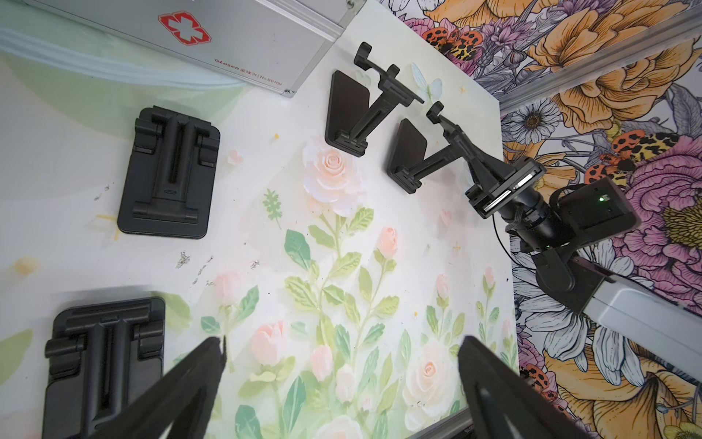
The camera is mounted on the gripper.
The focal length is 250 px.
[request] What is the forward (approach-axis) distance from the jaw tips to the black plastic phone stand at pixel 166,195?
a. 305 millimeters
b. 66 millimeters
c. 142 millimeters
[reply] c
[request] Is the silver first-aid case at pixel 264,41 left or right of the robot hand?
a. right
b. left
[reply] b
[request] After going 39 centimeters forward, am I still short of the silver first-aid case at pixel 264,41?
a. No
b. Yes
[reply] a
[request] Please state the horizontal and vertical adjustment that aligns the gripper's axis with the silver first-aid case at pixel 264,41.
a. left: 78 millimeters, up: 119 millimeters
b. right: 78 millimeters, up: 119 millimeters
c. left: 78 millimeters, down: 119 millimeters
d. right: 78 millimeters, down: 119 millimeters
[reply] a
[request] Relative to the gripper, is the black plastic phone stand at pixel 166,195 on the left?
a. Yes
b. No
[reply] a
